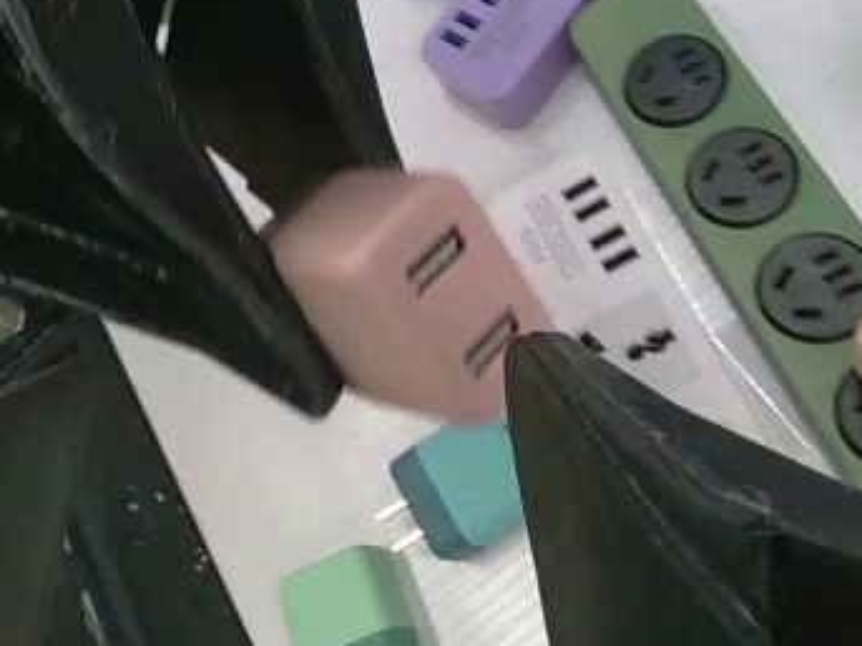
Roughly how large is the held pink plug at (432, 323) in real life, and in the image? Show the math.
Physical size ≈ 5.1 cm
Edges: (339, 174), (492, 419)
Size in the image = √((492 - 339)² + (419 - 174)²) = 289 px
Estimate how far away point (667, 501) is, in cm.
8.3
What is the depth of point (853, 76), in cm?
35.7
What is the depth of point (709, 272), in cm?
35.8
